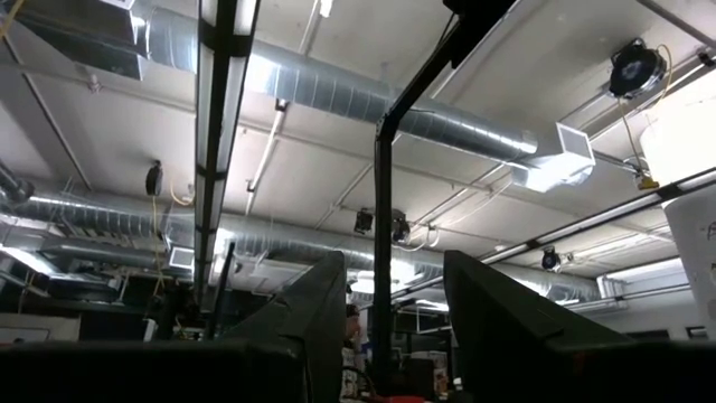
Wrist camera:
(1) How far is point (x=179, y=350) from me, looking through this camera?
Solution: ~3.5 centimetres
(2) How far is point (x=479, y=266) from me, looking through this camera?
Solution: ~9.1 centimetres
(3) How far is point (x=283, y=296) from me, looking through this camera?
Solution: ~7.4 centimetres
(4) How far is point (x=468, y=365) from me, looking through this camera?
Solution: ~8.7 centimetres
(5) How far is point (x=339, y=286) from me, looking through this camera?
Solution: ~8.7 centimetres
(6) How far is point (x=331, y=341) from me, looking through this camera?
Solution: ~8.0 centimetres
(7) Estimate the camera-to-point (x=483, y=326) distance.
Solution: ~7.9 centimetres
